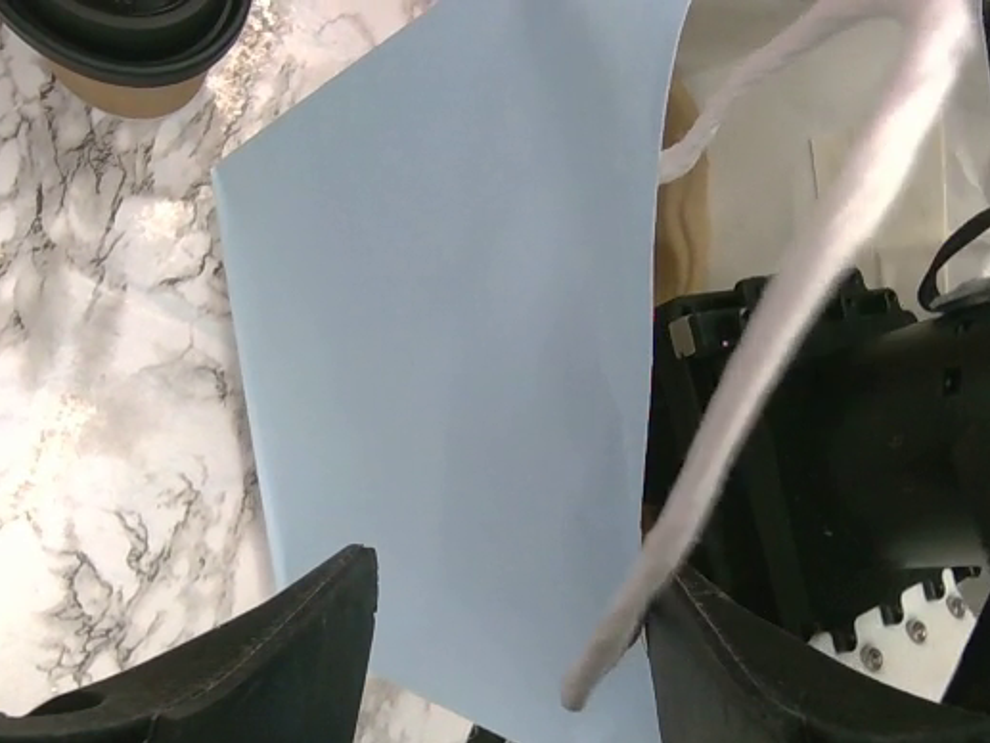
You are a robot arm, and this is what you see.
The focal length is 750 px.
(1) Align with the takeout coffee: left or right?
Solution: Left.
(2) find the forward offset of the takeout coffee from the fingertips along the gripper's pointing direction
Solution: Approx. 18.9 cm.
